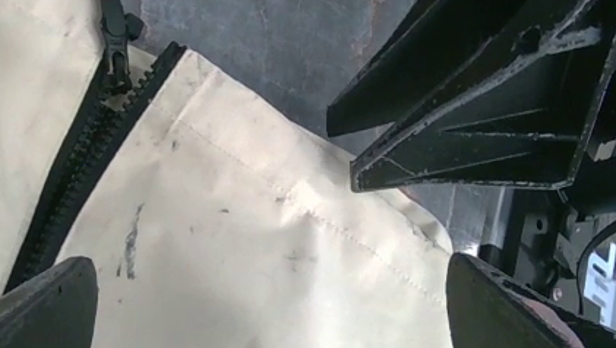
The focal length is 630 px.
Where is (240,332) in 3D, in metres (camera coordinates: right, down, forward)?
(-0.022, 0.051, 0.203)

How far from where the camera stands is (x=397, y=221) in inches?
10.41

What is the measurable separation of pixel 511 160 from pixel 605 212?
0.175 m

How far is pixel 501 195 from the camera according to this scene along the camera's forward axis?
1.223 feet

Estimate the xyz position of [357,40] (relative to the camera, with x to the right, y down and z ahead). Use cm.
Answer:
(2.4, -6.7, 32.1)

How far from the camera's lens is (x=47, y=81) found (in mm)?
215

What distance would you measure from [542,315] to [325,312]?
5.12 inches

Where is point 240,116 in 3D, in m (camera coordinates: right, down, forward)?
(-0.025, -0.021, 0.236)

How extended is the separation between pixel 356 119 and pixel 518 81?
0.070m

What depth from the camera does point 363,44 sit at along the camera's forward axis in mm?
323

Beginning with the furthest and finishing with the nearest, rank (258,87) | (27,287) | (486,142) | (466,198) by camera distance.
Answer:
1. (466,198)
2. (258,87)
3. (486,142)
4. (27,287)

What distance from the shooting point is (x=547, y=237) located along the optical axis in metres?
0.381

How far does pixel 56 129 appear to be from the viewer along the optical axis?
0.703 ft

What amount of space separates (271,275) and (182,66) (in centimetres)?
8.3

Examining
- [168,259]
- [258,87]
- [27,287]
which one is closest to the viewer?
[27,287]

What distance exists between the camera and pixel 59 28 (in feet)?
0.724

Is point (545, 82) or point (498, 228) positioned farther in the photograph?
point (498, 228)

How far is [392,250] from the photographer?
0.260m

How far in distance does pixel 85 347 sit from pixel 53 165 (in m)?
0.095

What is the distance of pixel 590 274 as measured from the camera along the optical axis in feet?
1.365

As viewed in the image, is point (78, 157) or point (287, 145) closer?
point (78, 157)

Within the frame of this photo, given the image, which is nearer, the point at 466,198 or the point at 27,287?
the point at 27,287

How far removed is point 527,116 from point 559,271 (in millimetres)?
189
